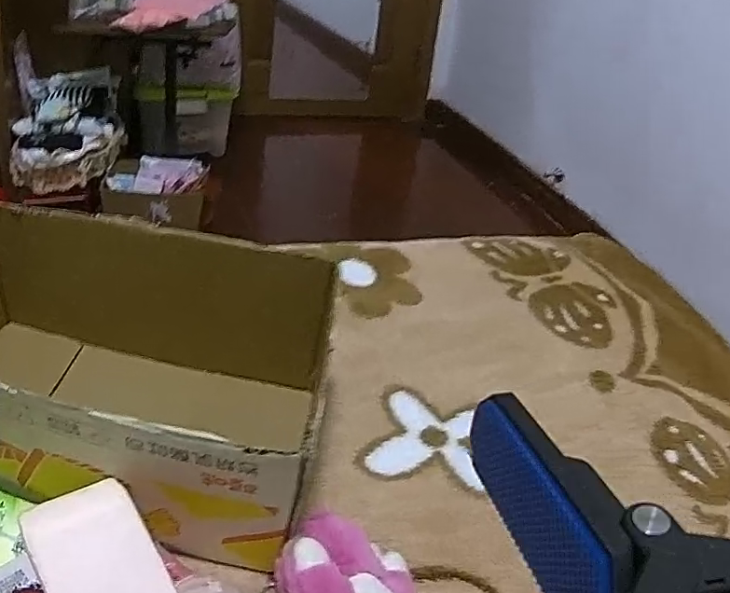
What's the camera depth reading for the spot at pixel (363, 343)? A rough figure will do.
~43 centimeters.
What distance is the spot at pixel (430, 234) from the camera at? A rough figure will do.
~156 centimeters.
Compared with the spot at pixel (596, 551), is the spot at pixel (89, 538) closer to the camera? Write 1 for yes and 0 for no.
0
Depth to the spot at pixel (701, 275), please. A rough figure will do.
~122 centimeters.
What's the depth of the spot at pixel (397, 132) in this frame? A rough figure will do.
~212 centimeters.
